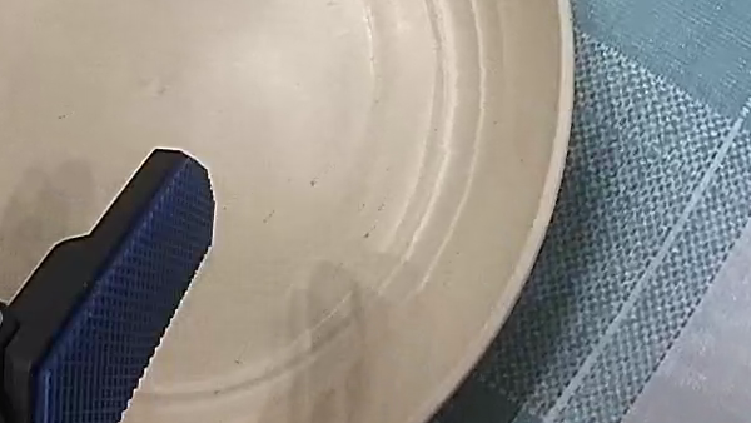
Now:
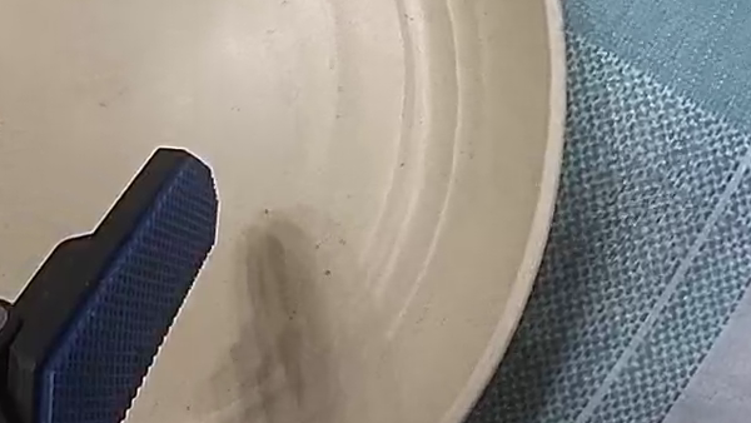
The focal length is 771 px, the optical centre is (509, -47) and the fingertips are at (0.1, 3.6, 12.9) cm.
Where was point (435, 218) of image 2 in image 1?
[460, 192]
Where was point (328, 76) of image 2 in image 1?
[361, 70]
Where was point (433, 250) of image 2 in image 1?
[457, 218]
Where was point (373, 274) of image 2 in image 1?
[404, 238]
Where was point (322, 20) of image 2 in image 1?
[355, 20]
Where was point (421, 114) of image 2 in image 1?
[446, 101]
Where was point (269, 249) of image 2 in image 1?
[307, 219]
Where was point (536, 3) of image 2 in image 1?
[549, 5]
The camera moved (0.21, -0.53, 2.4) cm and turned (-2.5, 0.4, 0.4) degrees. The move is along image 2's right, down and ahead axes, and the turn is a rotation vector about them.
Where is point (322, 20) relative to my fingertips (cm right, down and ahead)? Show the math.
In image 1: (355, 20)
Lens distortion: small
With the camera's turn undone = (355, 20) rotated by (2.5, -0.4, -0.4) degrees = (350, -13)
Disparity in y = -13 - 20 = -33 px
Pixels from centre = -13 - (-47) = 34 px
Depth = (focal length · move down - pixels from centre · move ahead) / disparity = (771 · (-0.53) - 34 · 2.4) / (-33) = (-408.63 - 81.6) / (-33) = -490.23 / (-33) = 14.9 cm
Right of the camera = (x - centre x) · depth / focal length = (322 - 509) · 14.9 / 771 = -3.6 cm
Down from the camera = (y - centre y) · depth / focal length = (20 - (-47)) · 14.9 / 771 = 1.3 cm
From the fingertips = (right, down, depth) - fingertips = (-3.6, 1.3, 14.9) - (0.1, 3.6, 12.9) = (-3.7, -2.3, 2.0) cm
Between the fingers? no
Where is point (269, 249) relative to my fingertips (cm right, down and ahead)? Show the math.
In image 1: (307, 219)
Lens distortion: too large to triangulate
Depth by eye ≈ 12.7 cm
Right of the camera ≈ -4.3 cm
Down from the camera ≈ 5.3 cm
From the fingertips = (right, down, depth) - fingertips = (-4.3, 5.3, 12.7) - (0.1, 3.6, 12.9) = (-4.4, 1.7, -0.2) cm
Between the fingers? maybe
